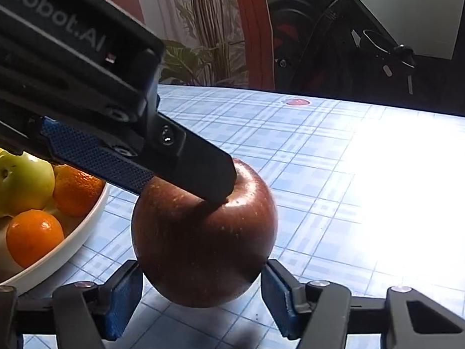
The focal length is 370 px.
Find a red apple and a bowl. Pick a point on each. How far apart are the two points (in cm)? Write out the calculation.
Red apple: pixel (200, 251), depth ≈ 11.9 cm
Bowl: pixel (78, 228), depth ≈ 20.0 cm
Difference in the image plane ≈ 6.8 cm
Depth difference = 20.0 − 11.9 = 8.1 cm
Total distance = √(difference in the image plane² + depth difference²) = √(6.8² + 8.1²) = 10.6 cm
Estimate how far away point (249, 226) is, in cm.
12.4
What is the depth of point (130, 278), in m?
0.117
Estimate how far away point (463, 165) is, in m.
0.225
